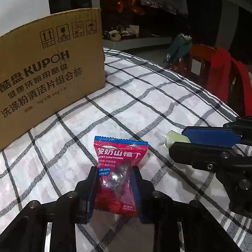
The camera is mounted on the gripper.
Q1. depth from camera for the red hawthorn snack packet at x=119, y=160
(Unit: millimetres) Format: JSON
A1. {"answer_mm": 116}

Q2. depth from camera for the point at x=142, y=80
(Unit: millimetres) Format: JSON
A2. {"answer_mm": 266}

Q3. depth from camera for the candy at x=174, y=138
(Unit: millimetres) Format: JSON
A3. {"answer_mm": 111}

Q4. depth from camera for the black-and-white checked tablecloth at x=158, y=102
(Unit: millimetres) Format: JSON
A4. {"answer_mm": 219}

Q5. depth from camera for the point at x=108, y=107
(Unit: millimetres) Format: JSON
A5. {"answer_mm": 206}

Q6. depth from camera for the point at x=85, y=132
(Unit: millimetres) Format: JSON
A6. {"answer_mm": 171}

